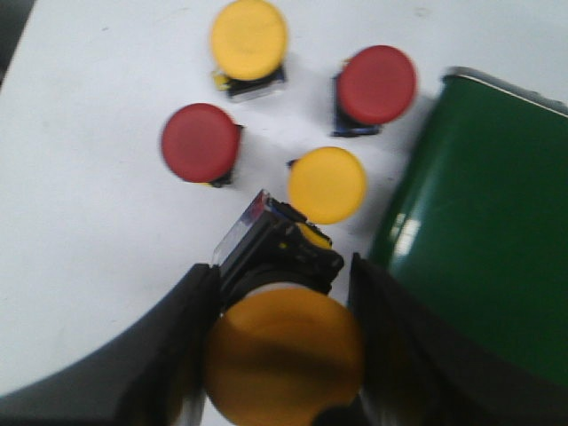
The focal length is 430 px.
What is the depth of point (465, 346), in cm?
8.1
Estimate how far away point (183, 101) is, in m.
0.28
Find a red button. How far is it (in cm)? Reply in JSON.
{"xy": [377, 80], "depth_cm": 20.8}
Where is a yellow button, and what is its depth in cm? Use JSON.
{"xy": [249, 39], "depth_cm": 20.9}
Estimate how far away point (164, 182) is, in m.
0.28
